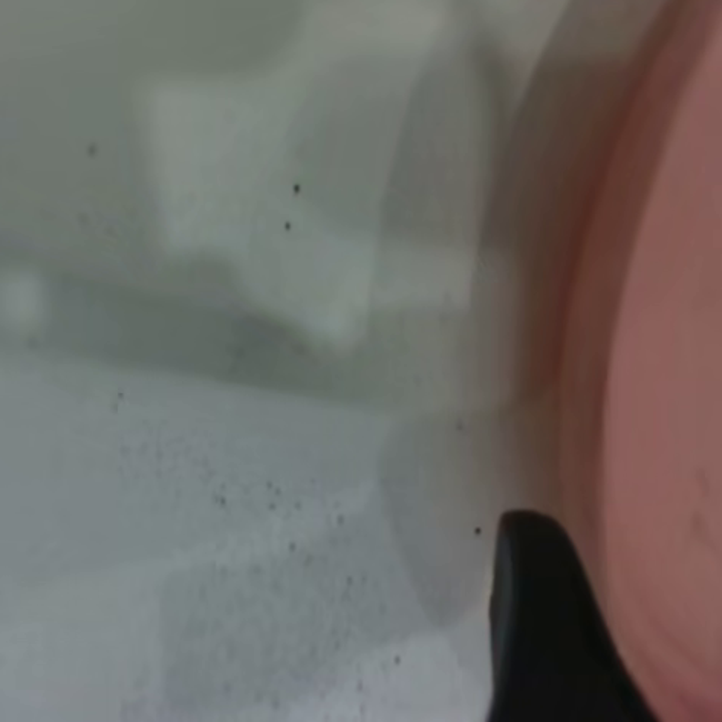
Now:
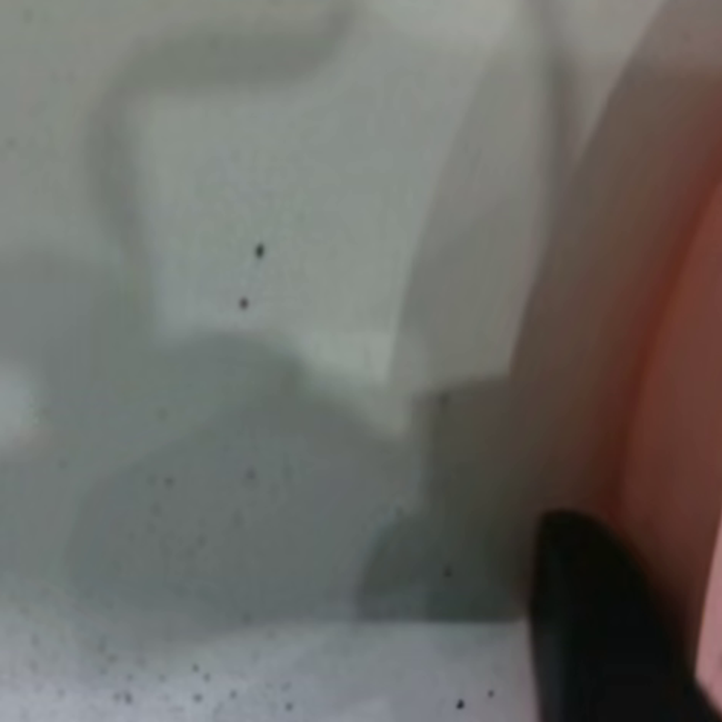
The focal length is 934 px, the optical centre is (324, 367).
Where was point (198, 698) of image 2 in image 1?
[279, 534]
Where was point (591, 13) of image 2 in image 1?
[547, 10]
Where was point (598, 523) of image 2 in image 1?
on the gripper
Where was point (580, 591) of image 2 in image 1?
on the gripper
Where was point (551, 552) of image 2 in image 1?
on the gripper
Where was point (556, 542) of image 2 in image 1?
on the gripper
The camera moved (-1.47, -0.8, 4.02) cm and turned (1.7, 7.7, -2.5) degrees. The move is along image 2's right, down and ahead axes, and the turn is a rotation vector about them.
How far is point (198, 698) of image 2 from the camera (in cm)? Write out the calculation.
Match in image 1: (279, 534)
Lens distortion: small
Corrected for the turn = (279, 534) rotated by (-1.7, -7.7, 2.5) degrees = (143, 561)
Parallax in y = 561 − 698 = -137 px
Pixels from centre = 561 − 367 = 194 px
Depth = (focal length × move down − pixels from centre × move ahead) ÷ parallax = (934 × (-0.8) − 194 × 4.02) ÷ (-137) = (-747.2 − 779.88) ÷ (-137) = -1527.08 ÷ (-137) = 11.1 cm
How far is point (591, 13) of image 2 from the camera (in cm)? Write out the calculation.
Match in image 1: (547, 10)
Lens distortion: small
Corrected for the turn = (547, 10) rotated by (-1.7, -7.7, 2.5) degrees = (430, 56)
Parallax in x = 430 − 591 = -161 px
Pixels from centre = 430 − 324 = 106 px
Depth = (focal length × move right − pixels from centre × move ahead) ÷ parallax = (934 × (-1.47) − 106 × 4.02) ÷ (-161) = (-1372.98 − 426.12) ÷ (-161) = -1799.1 ÷ (-161) = 11.2 cm
